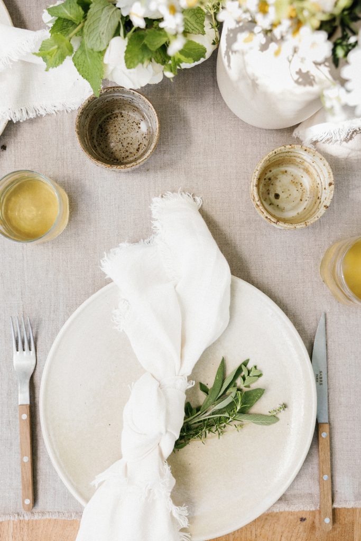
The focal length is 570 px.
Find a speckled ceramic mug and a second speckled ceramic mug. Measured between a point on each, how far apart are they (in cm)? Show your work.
Speckled ceramic mug: pixel (292, 186), depth ≈ 58.7 cm
Second speckled ceramic mug: pixel (117, 129), depth ≈ 58.4 cm
Offset in the image plane ≈ 19.0 cm
Depth offset = 58.7 - 58.4 = 0.3 cm
Total distance = √(offset in the image plane² + depth offset²) = √(19.0² + 0.3²) = 19.0 cm
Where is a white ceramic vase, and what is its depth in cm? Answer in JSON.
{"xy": [267, 84], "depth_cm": 46.7}
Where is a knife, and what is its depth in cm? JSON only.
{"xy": [323, 424], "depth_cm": 58.2}
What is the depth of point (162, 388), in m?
0.554
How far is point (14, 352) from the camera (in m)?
0.587
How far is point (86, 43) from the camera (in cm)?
46.3
